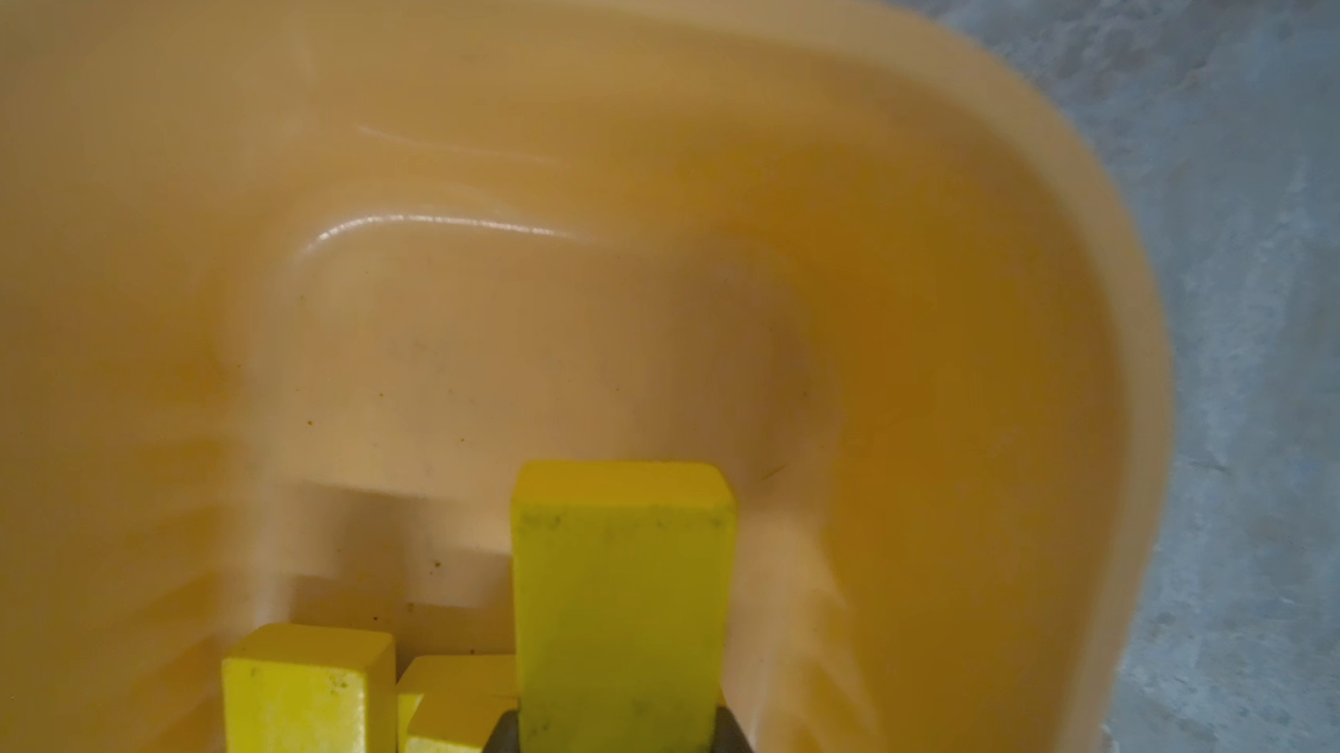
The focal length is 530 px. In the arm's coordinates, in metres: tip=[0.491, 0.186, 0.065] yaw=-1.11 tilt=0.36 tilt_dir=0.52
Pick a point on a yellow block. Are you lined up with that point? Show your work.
Yellow block: at (584, 701)
Where the gripper would land: (616, 730)
Gap right in the picture ~ -0.004 m
Gap up in the picture ~ 0.015 m
Picture right, in the arm's axes = (cos(yaw), sin(yaw)) = (cos(-1.11), sin(-1.11)) = (0.445, -0.896)
Picture up, in the arm's axes = (-sin(yaw), cos(yaw)) = (0.896, 0.445)
Move = gap right * picture right + gap up * picture up = -0.004 * (0.445, -0.896) + 0.015 * (0.896, 0.445) = (0.012, 0.010) m
Goal = tip + move = (0.491, 0.186) + (0.012, 0.010) = (0.503, 0.196) m
Distance to move = sqrt(0.012**2 + 0.010**2) = 0.016 m
Lined up (within 0.02 m)? 0.016 < 0.02, so yes
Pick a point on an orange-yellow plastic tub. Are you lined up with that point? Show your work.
Orange-yellow plastic tub: at (343, 219)
Where the gripper would land: (616, 730)
Gap right in the picture ~ -0.060 m
Gap up in the picture ~ 0.090 m
Picture right, in the arm's axes = (cos(yaw), sin(yaw)) = (cos(-1.11), sin(-1.11)) = (0.445, -0.896)
Picture up, in the arm's axes = (-sin(yaw), cos(yaw)) = (0.896, 0.445)
Move = gap right * picture right + gap up * picture up = -0.060 * (0.445, -0.896) + 0.090 * (0.896, 0.445) = (0.054, 0.094) m
Goal = tip + move = (0.491, 0.186) + (0.054, 0.094) = (0.545, 0.280) m
Distance to move = sqrt(0.054**2 + 0.094**2) = 0.108 m
Lined up (within 0.02 m)? 0.108 >= 0.02, so no
